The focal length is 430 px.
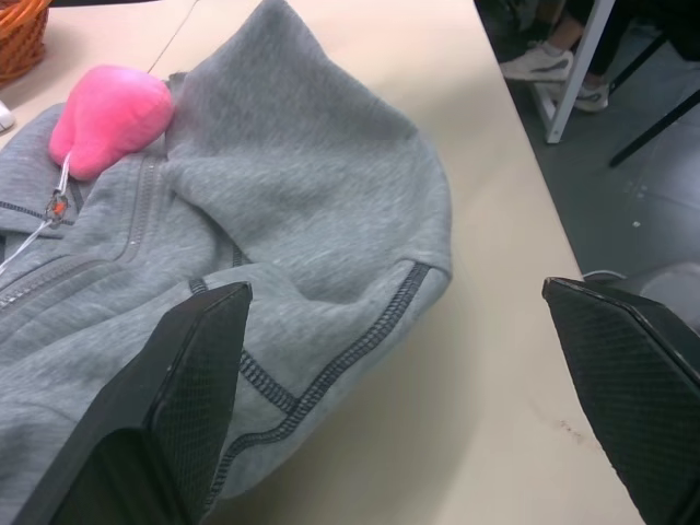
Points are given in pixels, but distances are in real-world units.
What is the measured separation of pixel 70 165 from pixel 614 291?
276 millimetres

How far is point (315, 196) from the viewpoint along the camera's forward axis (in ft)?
0.660

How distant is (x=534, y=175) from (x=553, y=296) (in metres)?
0.237

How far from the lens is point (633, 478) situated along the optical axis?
0.235 ft

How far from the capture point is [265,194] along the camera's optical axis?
199 mm

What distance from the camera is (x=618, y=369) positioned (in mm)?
75

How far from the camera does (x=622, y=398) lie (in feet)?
0.242

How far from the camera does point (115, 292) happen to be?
0.171m

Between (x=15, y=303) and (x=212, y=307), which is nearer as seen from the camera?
(x=212, y=307)

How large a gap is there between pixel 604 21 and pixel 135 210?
110.4cm

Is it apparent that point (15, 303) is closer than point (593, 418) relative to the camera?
No

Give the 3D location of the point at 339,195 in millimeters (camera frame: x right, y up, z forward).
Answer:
(-5, 32, 202)

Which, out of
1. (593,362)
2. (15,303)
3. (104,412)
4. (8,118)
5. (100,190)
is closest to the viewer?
(104,412)

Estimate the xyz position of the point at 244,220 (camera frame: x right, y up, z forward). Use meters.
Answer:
(-0.048, 0.020, 0.195)

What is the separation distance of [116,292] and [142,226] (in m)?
0.055

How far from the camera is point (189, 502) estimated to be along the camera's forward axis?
0.216 ft

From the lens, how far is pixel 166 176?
0.224 meters

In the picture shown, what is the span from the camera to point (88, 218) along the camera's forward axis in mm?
219

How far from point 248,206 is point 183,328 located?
0.430 feet

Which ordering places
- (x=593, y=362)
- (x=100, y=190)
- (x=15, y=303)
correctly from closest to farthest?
(x=593, y=362) < (x=15, y=303) < (x=100, y=190)

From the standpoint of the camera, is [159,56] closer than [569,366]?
No

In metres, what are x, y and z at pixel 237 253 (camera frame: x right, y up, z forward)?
(-0.052, 0.005, 0.200)

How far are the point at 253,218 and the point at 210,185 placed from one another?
0.027 m
